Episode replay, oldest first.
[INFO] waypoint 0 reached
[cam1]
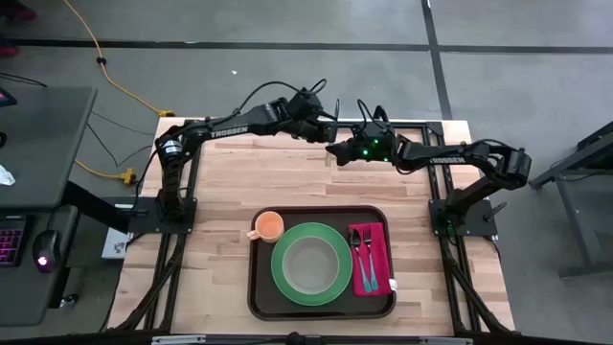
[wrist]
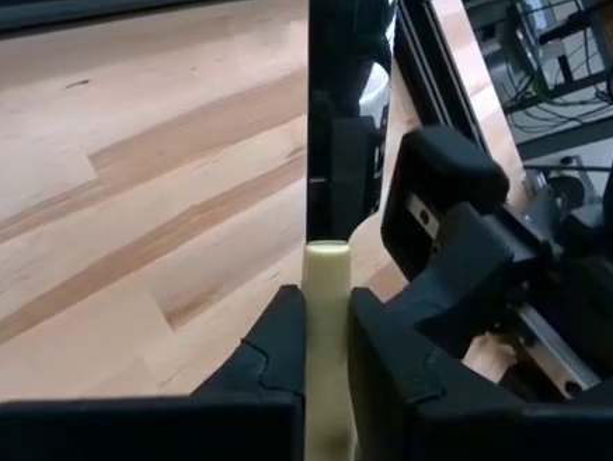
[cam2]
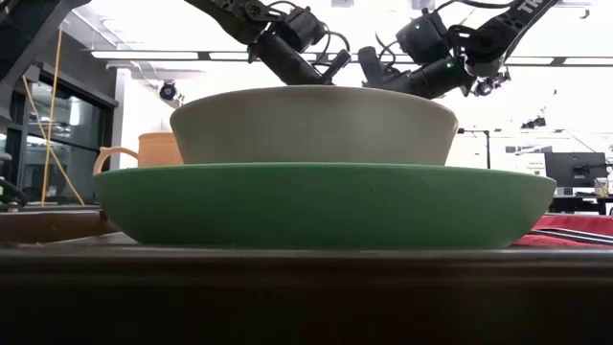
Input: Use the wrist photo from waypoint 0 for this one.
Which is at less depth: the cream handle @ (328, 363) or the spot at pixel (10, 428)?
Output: The closer one is the spot at pixel (10, 428).
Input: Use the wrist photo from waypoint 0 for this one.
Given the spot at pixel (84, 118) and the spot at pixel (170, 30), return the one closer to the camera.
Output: I'd say the spot at pixel (84, 118).
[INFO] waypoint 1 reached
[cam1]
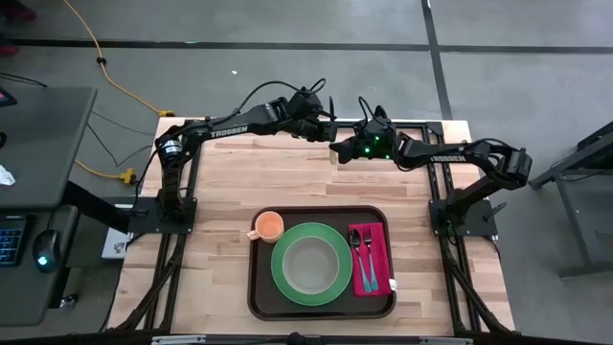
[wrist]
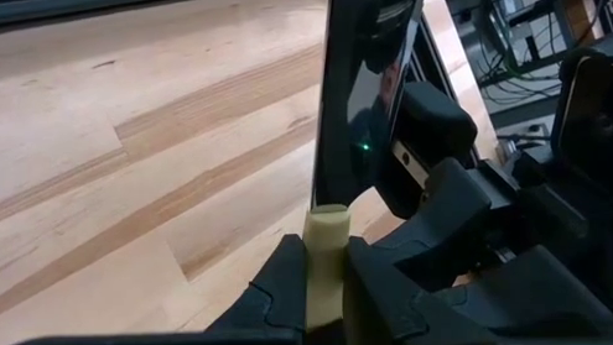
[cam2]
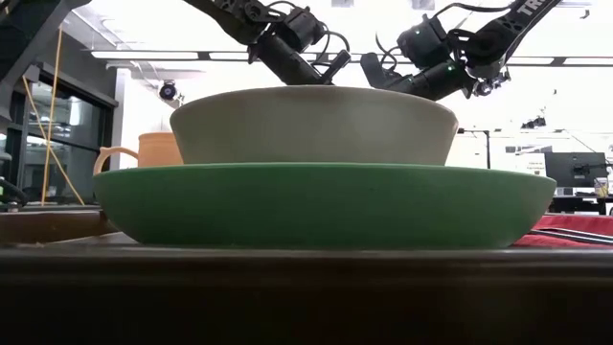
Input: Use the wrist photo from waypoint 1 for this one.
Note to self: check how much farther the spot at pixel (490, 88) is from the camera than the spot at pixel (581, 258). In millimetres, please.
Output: Approximately 2227 millimetres.
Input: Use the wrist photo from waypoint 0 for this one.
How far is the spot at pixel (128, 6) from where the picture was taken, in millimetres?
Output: I'd say 273 millimetres.
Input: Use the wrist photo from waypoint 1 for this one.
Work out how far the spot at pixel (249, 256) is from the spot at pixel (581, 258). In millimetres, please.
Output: It comes to 223 millimetres.
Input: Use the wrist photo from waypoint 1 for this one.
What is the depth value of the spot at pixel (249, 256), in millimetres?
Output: Its depth is about 303 millimetres.
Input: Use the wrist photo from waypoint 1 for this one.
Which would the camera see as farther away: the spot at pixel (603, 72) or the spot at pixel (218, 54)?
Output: It would be the spot at pixel (218, 54).
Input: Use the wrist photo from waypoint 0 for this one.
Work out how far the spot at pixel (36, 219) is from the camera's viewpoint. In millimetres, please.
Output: About 232 millimetres.
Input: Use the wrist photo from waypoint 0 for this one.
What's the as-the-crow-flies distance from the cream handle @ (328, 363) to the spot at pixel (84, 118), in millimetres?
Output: It's about 223 millimetres.
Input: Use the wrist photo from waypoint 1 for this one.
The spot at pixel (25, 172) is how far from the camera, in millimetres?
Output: Approximately 220 millimetres.
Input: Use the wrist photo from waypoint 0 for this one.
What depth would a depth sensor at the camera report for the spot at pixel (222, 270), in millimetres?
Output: About 299 millimetres.
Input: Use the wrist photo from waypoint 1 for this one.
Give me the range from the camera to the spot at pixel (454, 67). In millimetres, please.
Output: Approximately 558 millimetres.
